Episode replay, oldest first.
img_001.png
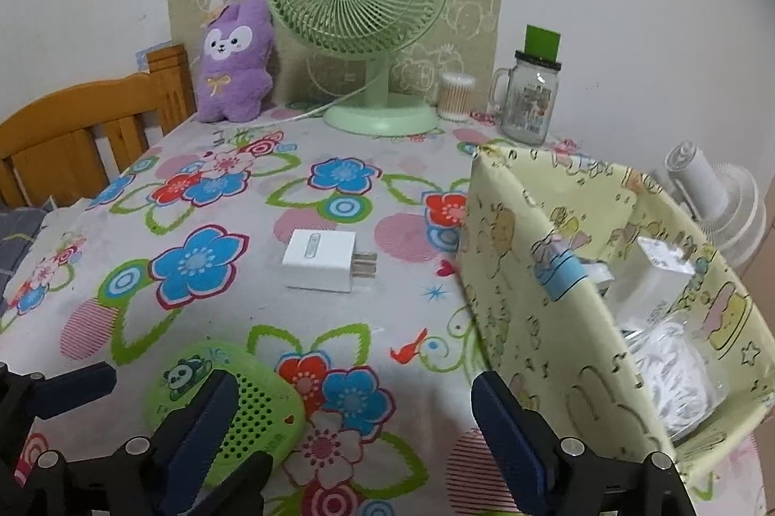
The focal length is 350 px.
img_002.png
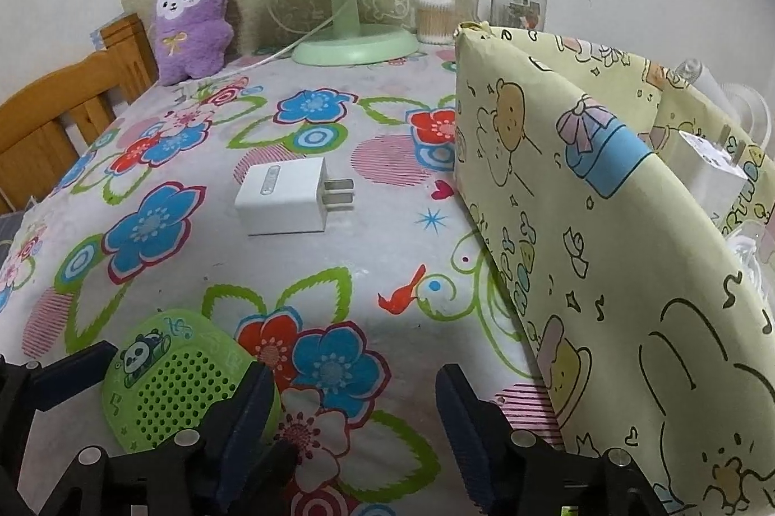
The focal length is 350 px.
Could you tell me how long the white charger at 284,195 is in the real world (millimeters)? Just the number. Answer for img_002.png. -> 64
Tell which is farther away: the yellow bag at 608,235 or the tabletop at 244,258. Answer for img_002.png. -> tabletop
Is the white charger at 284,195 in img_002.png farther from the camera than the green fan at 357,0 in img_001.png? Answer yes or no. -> No.
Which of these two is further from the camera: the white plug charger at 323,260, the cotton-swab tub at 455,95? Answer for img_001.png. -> cotton-swab tub
